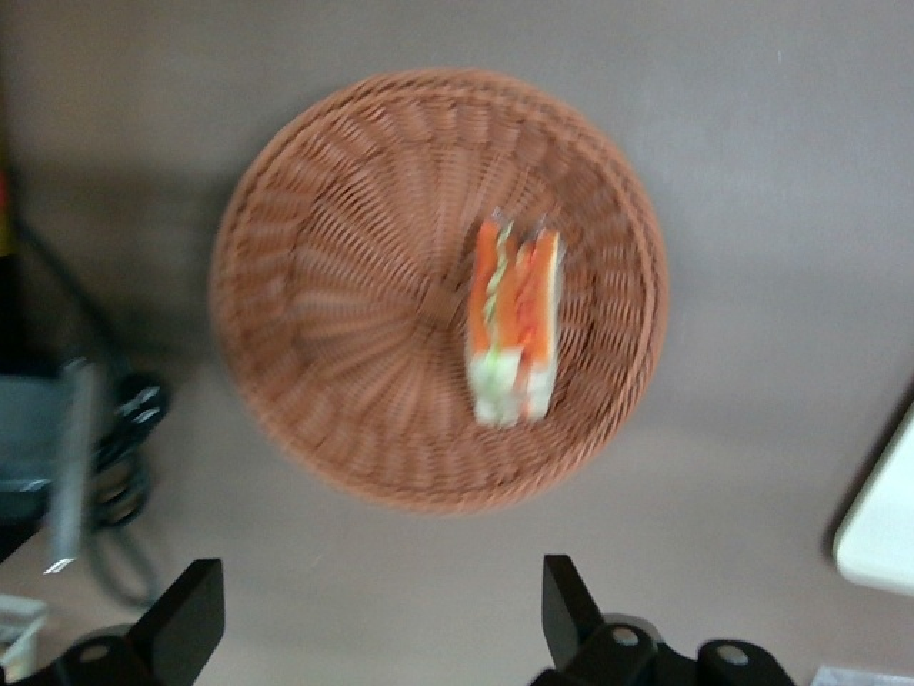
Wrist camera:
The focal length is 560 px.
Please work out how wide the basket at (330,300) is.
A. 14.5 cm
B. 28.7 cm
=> B. 28.7 cm
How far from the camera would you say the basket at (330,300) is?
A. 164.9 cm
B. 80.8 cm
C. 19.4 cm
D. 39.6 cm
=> D. 39.6 cm
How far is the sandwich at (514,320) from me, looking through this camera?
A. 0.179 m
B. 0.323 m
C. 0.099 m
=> B. 0.323 m
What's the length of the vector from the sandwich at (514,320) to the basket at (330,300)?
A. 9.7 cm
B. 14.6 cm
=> B. 14.6 cm
